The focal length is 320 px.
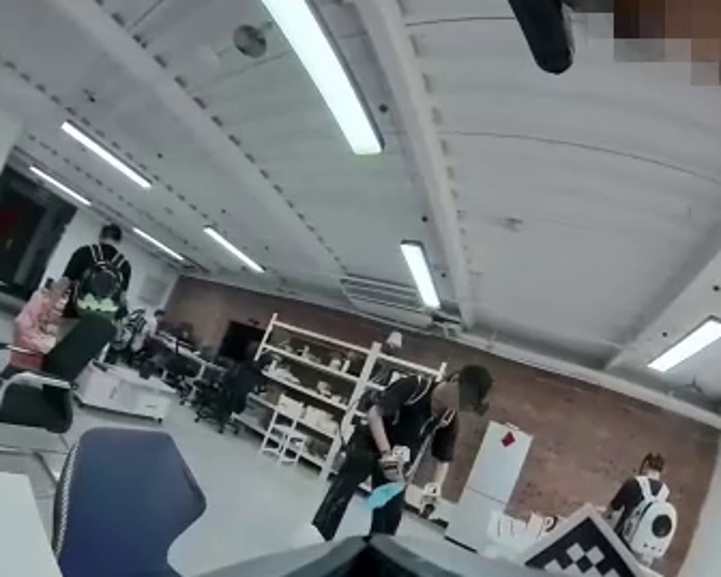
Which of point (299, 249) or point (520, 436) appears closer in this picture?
point (520, 436)

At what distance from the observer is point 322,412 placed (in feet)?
13.524

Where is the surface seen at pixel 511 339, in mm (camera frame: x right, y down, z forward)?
(2138, 654, 4295)

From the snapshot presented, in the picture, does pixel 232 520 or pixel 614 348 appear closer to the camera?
pixel 232 520

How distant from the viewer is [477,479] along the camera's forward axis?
3083 millimetres

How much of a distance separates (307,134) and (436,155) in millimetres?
1072

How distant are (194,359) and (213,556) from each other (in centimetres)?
399.0

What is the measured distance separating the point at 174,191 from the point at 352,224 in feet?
9.003

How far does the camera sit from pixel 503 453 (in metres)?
3.115

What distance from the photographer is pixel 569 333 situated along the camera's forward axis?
11.603ft

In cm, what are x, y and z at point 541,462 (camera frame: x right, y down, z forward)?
(232.7, 206.7, 333.0)

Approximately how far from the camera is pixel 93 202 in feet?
14.592

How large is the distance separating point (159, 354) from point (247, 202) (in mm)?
2897

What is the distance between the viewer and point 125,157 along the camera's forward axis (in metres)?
3.876

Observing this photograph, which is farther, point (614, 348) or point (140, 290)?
point (140, 290)

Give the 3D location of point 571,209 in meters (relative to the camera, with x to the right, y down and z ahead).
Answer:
(1.474, -0.628, 2.123)

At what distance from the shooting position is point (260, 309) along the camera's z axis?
17.566ft

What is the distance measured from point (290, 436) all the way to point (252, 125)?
3508mm

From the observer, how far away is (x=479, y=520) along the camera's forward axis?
2.845m

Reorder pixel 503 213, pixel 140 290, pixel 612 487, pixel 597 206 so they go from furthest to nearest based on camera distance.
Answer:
pixel 140 290
pixel 612 487
pixel 503 213
pixel 597 206

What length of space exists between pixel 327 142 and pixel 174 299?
455.4cm

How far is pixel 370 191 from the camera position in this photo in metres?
3.021

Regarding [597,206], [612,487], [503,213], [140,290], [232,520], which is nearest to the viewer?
[232,520]
